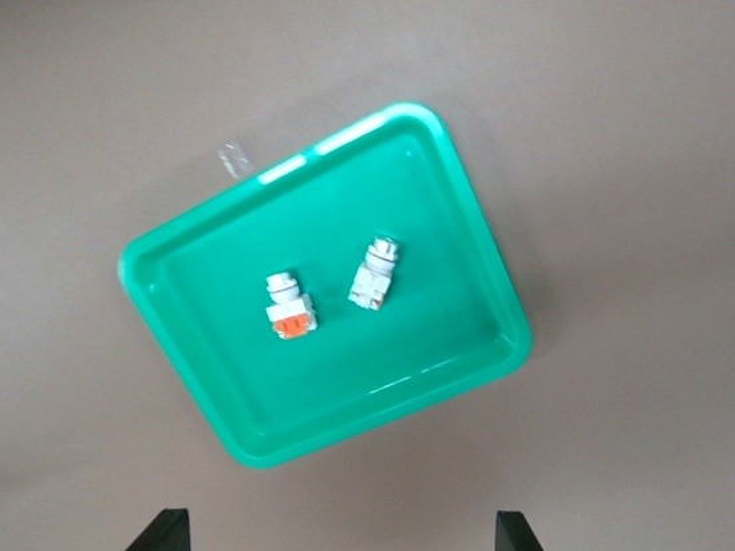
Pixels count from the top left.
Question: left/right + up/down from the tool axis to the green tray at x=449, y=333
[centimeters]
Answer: right: 8.0, up: 2.4

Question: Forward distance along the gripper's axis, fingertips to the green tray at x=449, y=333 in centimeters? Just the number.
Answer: 35.4

